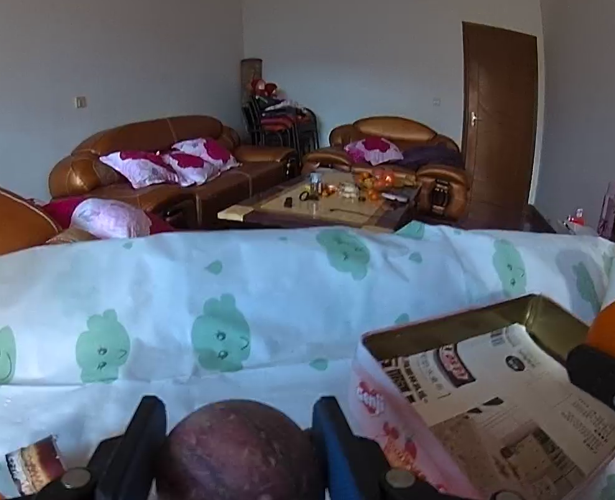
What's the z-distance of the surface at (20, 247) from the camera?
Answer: The camera is separated from the surface at (20, 247) by 0.84 m.
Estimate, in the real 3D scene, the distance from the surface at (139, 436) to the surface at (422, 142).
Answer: distance from the surface at (139, 436) to the surface at (422, 142) is roughly 4.00 m
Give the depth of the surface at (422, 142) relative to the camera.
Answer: The surface at (422, 142) is at a depth of 3.70 m.
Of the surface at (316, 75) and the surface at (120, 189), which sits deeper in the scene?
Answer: Depth comparison of the surface at (316, 75) and the surface at (120, 189): the farther is the surface at (316, 75).
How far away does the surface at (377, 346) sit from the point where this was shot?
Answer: The distance from the camera to the surface at (377, 346) is 0.23 m.
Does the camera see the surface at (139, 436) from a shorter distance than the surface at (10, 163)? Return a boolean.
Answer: true
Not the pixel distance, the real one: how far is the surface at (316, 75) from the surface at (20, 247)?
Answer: The real-world distance between the surface at (316, 75) and the surface at (20, 247) is approximately 4.02 m.
